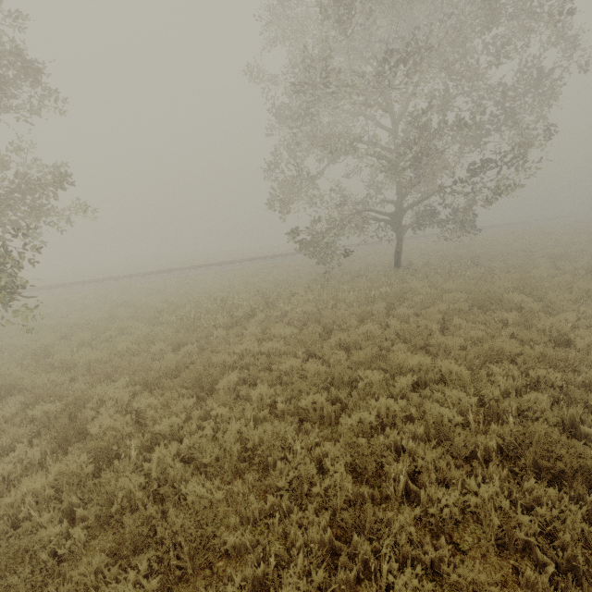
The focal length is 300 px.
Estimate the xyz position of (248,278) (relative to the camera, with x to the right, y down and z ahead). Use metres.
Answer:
(-3.12, -1.12, 19.38)

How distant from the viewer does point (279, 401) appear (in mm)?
5824

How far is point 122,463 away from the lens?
4492mm

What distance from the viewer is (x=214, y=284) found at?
1903 centimetres

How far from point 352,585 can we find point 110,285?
85.6 ft

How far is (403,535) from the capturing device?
290 cm

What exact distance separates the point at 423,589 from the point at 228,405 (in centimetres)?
424

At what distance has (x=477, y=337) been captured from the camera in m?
7.74

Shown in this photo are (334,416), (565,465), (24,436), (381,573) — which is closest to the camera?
(381,573)

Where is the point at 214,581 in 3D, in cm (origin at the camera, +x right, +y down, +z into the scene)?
(-81, 281, 291)

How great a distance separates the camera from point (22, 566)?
3.27 metres

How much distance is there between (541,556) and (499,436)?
176cm

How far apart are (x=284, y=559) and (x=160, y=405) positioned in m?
3.43

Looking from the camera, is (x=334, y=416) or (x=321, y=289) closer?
(x=334, y=416)

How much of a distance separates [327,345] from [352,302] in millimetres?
4008

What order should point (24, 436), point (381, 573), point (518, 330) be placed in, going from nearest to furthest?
1. point (381, 573)
2. point (24, 436)
3. point (518, 330)

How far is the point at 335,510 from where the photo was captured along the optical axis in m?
3.79

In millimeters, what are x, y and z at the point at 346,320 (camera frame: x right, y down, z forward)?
(1655, 805, 9719)

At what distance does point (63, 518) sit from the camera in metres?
4.01

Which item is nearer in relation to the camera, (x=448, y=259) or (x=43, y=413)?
(x=43, y=413)

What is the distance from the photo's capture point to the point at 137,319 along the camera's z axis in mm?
13172

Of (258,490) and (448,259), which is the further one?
(448,259)

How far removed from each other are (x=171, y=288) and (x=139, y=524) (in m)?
16.6
